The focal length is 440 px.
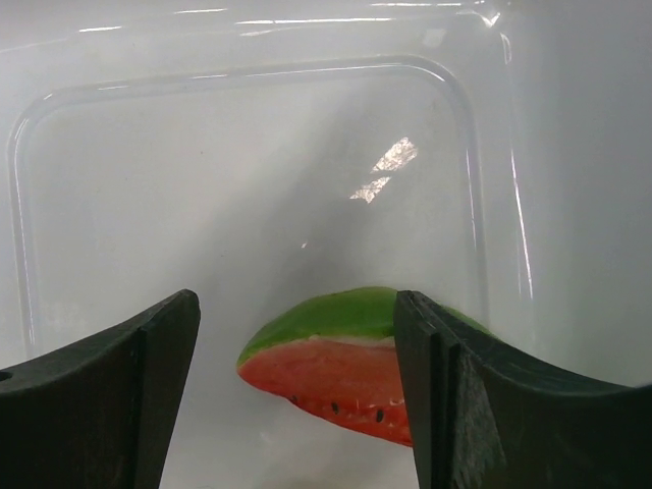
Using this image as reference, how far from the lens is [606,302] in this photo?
0.614ft

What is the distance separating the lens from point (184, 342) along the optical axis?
0.451ft

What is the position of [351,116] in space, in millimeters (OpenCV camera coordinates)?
(11, -53, 185)

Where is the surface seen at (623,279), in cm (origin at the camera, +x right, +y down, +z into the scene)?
(12.6, 1.5, 18.7)

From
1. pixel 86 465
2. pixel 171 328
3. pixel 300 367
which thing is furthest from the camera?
pixel 300 367

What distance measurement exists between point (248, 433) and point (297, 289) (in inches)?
2.66

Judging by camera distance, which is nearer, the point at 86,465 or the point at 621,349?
the point at 86,465

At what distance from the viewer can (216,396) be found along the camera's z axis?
0.19 metres

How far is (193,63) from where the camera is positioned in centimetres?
18.5

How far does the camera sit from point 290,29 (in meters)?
0.18

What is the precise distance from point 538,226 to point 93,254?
0.625ft

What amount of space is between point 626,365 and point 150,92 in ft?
0.77

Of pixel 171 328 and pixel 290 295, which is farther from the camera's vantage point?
pixel 290 295

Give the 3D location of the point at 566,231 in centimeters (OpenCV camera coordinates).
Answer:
(10.1, -0.5, 18.6)

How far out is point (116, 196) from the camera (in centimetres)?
18.8

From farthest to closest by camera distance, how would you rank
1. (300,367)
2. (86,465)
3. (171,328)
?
(300,367) > (171,328) > (86,465)

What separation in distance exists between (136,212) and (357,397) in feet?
0.39

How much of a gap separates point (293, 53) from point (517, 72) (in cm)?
9.3

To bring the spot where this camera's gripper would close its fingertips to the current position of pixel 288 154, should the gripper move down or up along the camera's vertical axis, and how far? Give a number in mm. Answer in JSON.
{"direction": "up", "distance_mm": 57}

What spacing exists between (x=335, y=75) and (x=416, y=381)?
12.6cm

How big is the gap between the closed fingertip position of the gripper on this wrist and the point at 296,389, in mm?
44

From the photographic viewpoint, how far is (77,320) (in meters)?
0.19

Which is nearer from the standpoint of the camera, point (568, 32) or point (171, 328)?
point (171, 328)

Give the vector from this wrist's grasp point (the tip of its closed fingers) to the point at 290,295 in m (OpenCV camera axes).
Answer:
(-0.005, 0.003, 0.040)

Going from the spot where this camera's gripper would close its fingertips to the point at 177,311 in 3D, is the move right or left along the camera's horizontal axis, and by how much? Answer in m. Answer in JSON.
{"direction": "left", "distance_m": 0.034}

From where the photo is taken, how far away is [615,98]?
0.18 metres

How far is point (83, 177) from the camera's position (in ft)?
0.61
